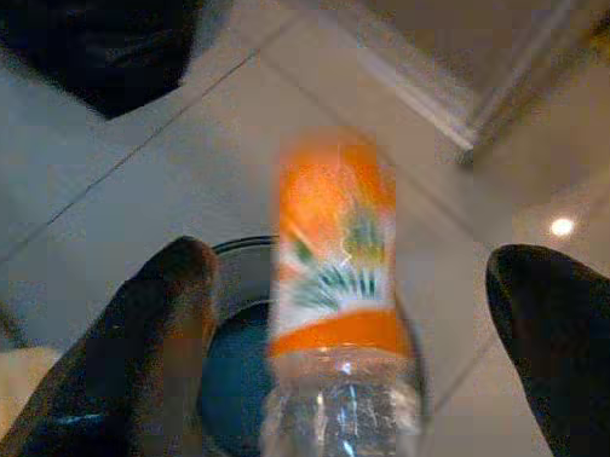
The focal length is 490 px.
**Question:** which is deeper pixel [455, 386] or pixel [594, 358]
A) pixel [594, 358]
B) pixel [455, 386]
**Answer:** B

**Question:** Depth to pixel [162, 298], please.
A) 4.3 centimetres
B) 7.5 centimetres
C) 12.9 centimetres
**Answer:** B

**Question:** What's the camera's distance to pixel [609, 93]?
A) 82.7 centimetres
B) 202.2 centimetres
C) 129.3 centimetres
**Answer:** A

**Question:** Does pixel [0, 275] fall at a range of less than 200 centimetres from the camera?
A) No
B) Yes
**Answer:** B

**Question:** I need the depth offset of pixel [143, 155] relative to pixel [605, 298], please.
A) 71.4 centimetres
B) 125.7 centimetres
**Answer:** A

